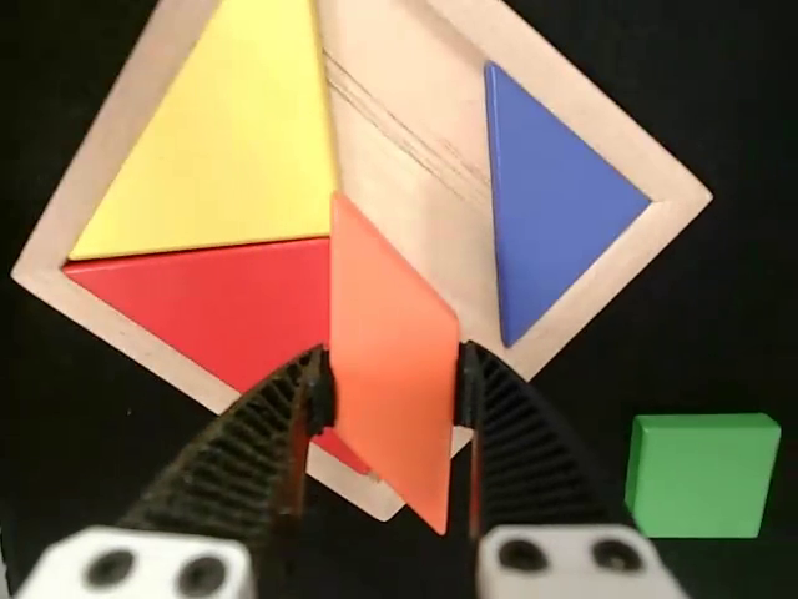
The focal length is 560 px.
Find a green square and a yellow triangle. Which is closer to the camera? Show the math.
Green square: at (698, 474), depth ≈ 15.2 cm
Yellow triangle: at (225, 150), depth ≈ 12.5 cm
Depths: 12.5 < 15.2
Closer: yellow triangle
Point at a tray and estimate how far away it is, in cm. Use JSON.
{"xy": [678, 200], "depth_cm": 12.8}
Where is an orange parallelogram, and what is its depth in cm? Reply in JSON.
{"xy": [387, 313], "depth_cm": 12.3}
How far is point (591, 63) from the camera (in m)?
0.123
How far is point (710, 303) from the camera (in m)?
0.142
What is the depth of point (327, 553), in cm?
17.2
